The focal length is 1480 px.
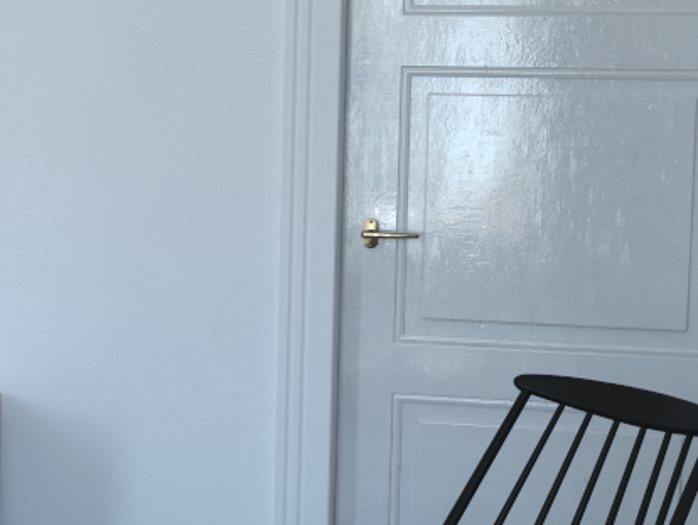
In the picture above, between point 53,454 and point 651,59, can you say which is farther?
point 53,454

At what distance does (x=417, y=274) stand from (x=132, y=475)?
79cm

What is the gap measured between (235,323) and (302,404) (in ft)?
0.77

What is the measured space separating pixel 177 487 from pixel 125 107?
0.86 m

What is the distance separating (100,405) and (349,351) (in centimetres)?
58

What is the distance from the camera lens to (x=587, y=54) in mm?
3178

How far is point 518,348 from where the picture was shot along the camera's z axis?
3259mm

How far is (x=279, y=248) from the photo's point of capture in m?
3.26

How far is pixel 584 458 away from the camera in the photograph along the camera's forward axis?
3.26 meters

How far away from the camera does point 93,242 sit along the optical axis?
10.9 feet

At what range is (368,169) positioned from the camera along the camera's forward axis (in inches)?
129

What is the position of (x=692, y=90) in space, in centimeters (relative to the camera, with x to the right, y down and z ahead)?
(72, -36, 316)

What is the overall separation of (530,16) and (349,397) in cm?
92

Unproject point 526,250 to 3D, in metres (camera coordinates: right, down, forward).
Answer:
(0.38, -0.03, 3.23)

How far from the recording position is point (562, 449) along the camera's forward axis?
3261 mm

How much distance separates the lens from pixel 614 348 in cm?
323

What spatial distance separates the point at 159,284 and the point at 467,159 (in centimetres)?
74

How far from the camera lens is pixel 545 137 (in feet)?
10.5

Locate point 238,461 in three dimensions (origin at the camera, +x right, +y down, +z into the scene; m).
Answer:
(-0.25, 0.44, 3.32)
